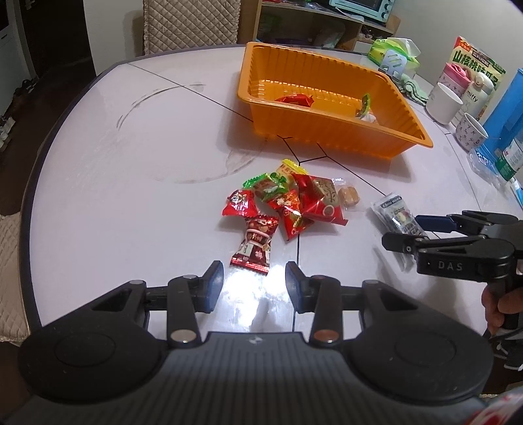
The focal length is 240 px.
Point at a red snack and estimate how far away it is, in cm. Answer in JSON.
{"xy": [253, 254], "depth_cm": 21.1}
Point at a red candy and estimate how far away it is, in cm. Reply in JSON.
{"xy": [240, 202], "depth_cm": 22.6}
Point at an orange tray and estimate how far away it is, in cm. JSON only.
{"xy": [273, 71], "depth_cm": 39.1}
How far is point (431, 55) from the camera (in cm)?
88.3
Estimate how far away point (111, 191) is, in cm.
23.8
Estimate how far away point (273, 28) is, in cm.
116.7
